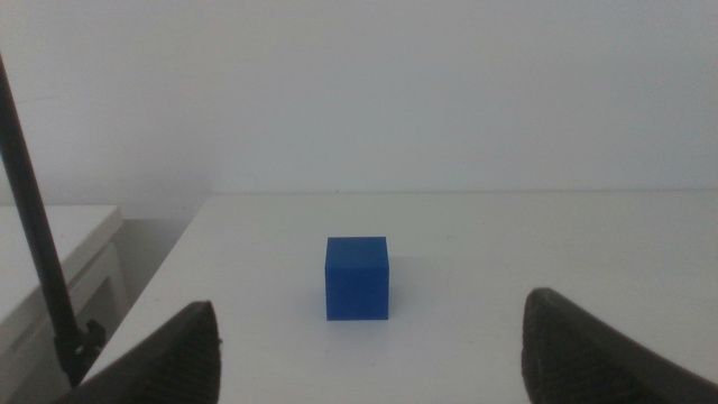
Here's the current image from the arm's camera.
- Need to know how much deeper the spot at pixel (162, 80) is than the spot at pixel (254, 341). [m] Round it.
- Looks like 0.19 metres.
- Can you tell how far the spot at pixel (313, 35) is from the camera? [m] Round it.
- Close to 0.57 metres.
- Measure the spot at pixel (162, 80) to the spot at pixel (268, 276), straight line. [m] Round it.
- My estimate is 0.28 metres.
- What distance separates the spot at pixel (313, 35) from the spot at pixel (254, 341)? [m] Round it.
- Best guess: 0.34 metres.
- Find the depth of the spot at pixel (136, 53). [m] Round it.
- Maybe 0.58 metres.
